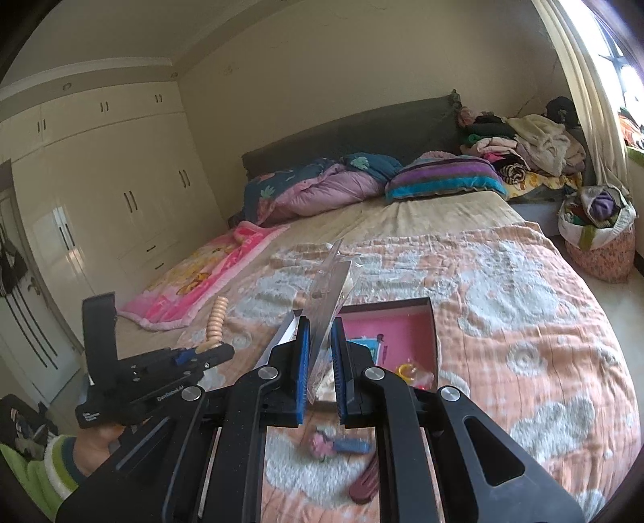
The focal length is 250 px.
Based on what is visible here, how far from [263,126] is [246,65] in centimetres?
82.4

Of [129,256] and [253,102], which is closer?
[129,256]

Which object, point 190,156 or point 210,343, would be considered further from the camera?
point 190,156

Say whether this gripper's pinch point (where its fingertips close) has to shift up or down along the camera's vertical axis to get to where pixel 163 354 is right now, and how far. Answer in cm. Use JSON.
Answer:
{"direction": "down", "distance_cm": 6.5}

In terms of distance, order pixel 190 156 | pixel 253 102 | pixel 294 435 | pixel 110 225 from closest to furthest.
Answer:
pixel 294 435 < pixel 110 225 < pixel 253 102 < pixel 190 156

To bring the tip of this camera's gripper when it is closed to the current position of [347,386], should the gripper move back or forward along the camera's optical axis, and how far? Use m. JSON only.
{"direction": "back", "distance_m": 0.057}

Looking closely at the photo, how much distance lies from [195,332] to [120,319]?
30.23 inches

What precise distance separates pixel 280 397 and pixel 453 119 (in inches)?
85.94

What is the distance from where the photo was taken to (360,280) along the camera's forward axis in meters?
0.643

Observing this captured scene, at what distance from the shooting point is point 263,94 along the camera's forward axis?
2.132 meters

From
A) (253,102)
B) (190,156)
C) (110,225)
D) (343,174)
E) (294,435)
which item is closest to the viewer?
(294,435)

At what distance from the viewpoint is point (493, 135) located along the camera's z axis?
3.924 ft

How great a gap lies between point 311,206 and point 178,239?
181.1 cm

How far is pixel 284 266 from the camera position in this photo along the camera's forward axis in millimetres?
886

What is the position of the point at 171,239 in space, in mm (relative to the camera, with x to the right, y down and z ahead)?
(-1617, -268, 2340)

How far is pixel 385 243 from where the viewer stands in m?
0.789

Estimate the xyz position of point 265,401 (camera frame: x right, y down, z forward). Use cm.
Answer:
(-1.7, 4.3, 6.8)

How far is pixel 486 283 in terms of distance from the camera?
457mm

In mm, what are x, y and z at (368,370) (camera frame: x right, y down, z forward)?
(16, 36, 77)

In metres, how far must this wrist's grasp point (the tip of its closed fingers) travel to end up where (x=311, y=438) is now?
0.270

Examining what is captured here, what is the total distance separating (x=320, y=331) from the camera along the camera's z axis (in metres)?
0.126

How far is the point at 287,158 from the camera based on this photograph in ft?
7.319

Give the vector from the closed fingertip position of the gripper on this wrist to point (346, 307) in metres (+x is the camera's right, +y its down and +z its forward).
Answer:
(0.054, 0.055, 0.379)

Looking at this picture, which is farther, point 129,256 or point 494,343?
point 129,256

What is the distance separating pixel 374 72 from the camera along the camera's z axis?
171.0cm

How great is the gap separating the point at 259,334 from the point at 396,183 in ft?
3.362

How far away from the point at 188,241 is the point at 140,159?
3.707ft
